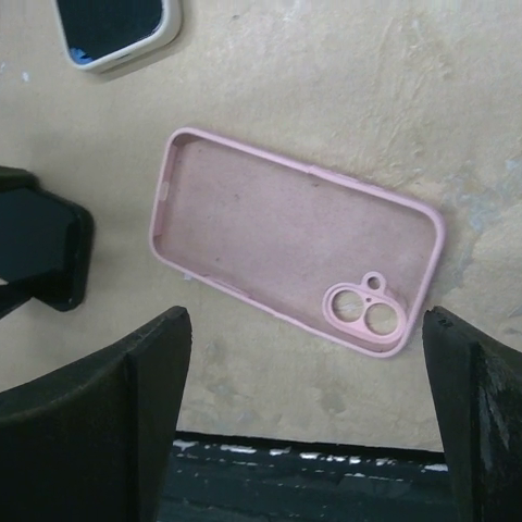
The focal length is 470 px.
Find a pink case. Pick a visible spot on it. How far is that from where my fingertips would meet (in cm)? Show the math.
Where the fingertips would meet: at (307, 317), depth ≈ 15.0 cm
Pink case: at (298, 238), depth ≈ 23.9 cm
Ahead = object depth - fingertip depth = 23.9 - 15.0 = 8.9 cm
Right of the fingertips ≈ -0.5 cm
Down from the fingertips ≈ -3.0 cm
Distance = sqrt(ahead^2 + right^2 + down^2) = sqrt(8.9^2 + (-0.5)^2 + (-3.0)^2) = 9.4 cm
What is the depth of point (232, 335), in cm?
26.6
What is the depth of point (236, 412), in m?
0.275
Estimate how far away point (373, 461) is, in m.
0.245
